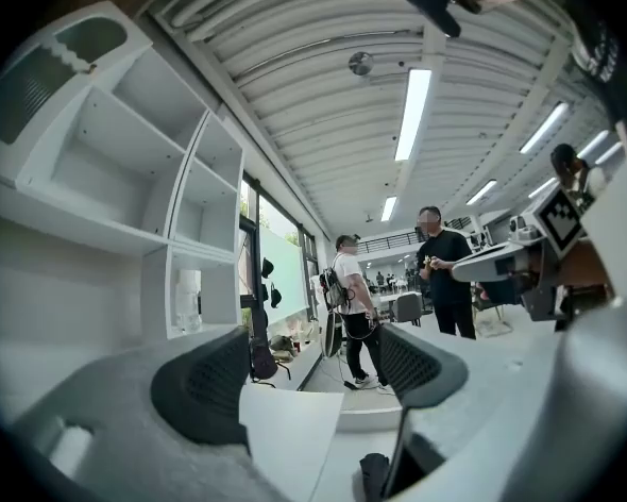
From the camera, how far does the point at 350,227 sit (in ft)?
13.932

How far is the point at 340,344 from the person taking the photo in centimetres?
128.5

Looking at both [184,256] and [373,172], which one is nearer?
[184,256]

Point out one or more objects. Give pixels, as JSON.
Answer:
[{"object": "umbrella", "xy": [374, 479]}]

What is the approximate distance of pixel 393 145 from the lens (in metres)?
1.904

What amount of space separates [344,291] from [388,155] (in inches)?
84.26

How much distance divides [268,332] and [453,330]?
1.941 metres

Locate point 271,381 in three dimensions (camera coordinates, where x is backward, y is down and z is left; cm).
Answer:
(-109.8, 108.4, 35.6)

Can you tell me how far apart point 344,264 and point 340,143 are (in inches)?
62.98

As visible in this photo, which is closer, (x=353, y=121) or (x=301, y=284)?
(x=353, y=121)

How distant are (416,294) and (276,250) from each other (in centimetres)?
220.5

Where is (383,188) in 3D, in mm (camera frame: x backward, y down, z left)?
(-2964, -1265, -1401)

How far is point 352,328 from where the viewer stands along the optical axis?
139.6 cm

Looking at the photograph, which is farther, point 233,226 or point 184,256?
point 233,226

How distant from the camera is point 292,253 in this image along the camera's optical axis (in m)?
2.922

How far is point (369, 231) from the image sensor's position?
166.80 inches

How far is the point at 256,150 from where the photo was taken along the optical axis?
5.020 ft

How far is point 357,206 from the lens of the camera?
11.835ft
